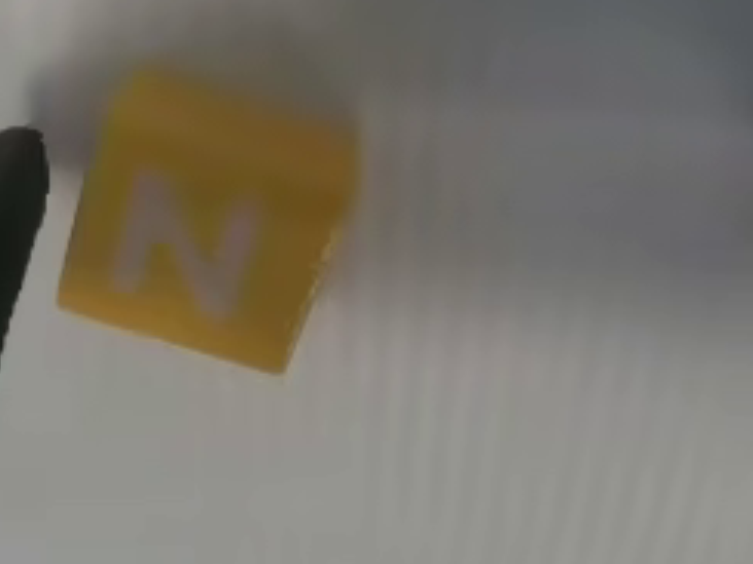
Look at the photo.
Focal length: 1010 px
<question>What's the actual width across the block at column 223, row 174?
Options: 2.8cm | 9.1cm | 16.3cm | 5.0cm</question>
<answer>2.8cm</answer>
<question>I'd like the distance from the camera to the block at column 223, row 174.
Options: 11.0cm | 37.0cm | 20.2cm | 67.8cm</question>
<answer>11.0cm</answer>
